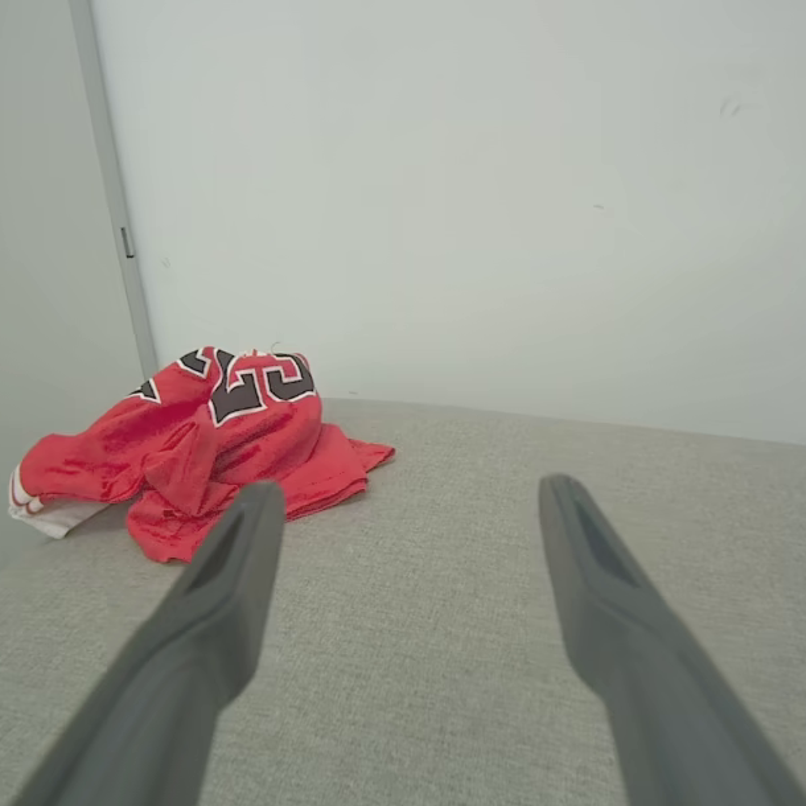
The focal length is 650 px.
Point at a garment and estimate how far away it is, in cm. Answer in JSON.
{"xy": [218, 427], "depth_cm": 40.1}
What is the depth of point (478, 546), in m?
0.360
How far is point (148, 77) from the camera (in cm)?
69.0
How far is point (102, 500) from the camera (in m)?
0.377
